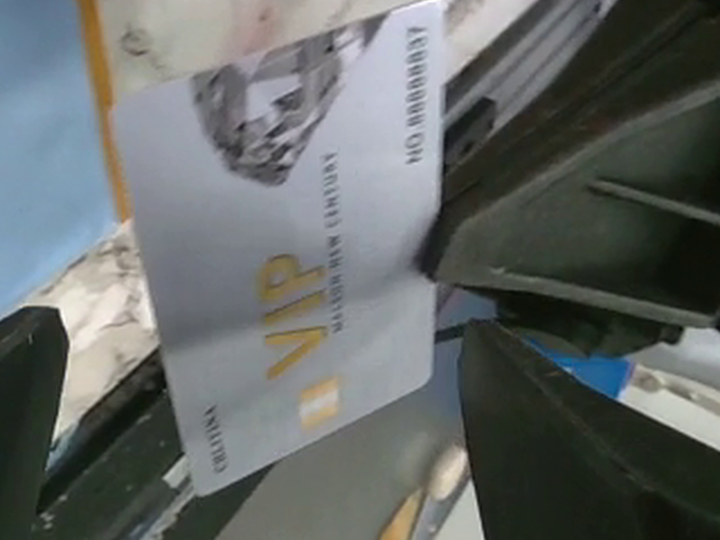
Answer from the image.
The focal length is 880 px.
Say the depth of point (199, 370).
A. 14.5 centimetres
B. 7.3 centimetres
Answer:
A
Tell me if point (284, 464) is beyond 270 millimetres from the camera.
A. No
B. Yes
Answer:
B
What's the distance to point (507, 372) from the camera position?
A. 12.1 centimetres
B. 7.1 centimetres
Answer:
A
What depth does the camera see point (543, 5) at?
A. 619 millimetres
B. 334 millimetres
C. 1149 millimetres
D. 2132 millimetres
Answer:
A
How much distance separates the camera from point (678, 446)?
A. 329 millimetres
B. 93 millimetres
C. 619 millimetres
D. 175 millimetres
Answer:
B
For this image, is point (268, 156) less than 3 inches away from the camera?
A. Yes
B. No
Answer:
B
